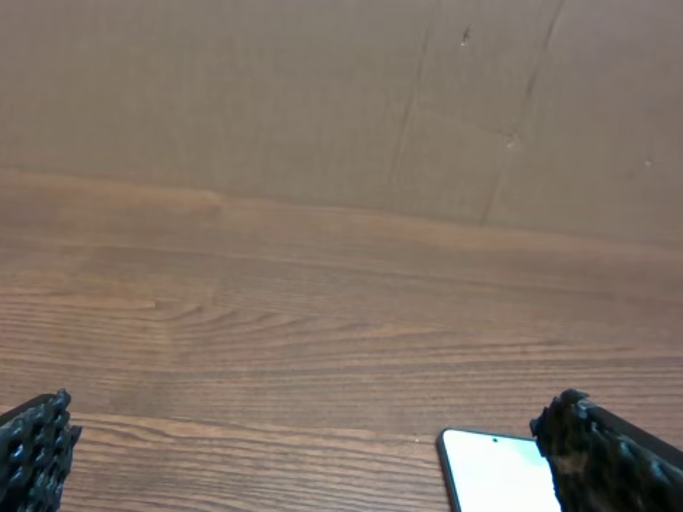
the phone offset from gripper (L/R) ... 130 millimeters right
the phone above/below tool axis (wrist cam) ... 175 millimeters down
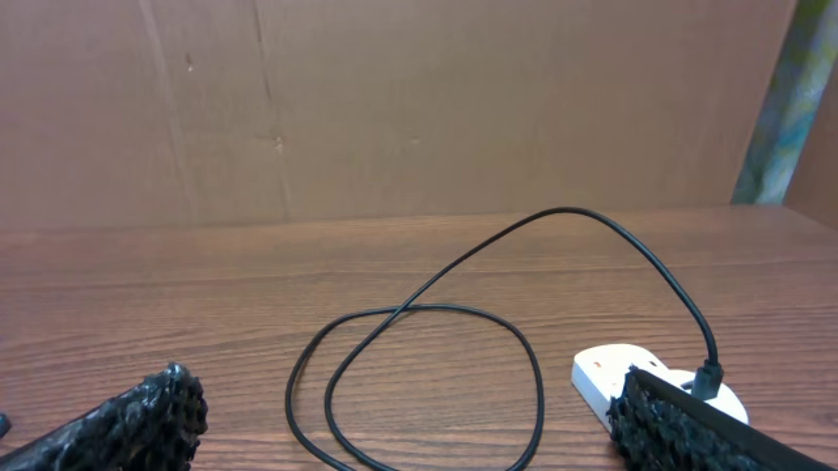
the white plug offset from gripper (L/R) ... 143 millimeters right
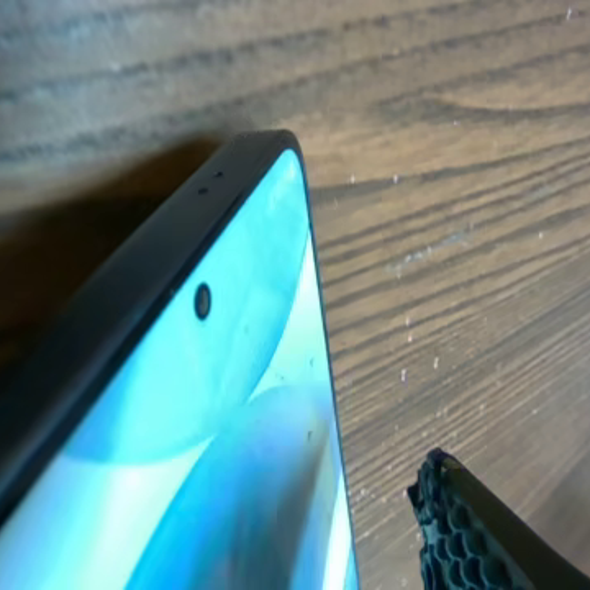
the phone offset from gripper (L/R) ... 12 millimeters left
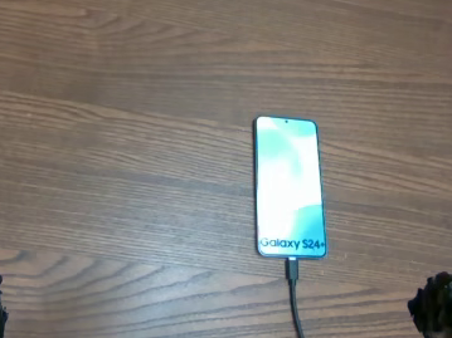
the phone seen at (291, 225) offset from gripper (L/R) ... 99 millimeters right
